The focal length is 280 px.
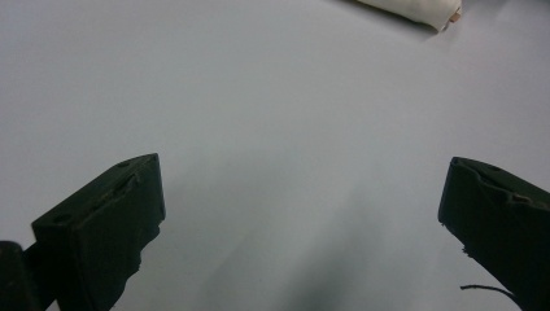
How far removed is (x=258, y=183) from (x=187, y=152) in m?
0.045

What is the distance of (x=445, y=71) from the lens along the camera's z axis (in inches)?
8.70

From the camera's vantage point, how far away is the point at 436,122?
189 mm

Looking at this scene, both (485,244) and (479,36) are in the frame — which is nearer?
(485,244)

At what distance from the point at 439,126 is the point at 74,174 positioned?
0.221m

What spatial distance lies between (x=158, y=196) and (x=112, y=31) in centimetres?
19.4

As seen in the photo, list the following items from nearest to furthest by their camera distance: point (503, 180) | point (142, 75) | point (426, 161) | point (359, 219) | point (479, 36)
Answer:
point (503, 180) < point (359, 219) < point (426, 161) < point (142, 75) < point (479, 36)

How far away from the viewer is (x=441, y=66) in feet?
0.738

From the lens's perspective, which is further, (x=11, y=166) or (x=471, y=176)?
(x=11, y=166)

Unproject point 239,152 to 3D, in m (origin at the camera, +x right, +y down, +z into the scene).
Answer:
(-0.021, -0.002, 0.163)

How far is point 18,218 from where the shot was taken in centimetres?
13.2

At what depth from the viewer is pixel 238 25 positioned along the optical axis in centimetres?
23.5

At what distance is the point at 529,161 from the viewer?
17.6cm

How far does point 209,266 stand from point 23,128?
136mm

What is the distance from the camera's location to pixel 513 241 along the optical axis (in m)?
0.066

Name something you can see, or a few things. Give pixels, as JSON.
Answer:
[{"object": "cloth", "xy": [415, 11]}]

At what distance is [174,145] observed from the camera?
0.162 m

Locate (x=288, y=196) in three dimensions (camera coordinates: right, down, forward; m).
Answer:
(0.007, 0.021, 0.150)
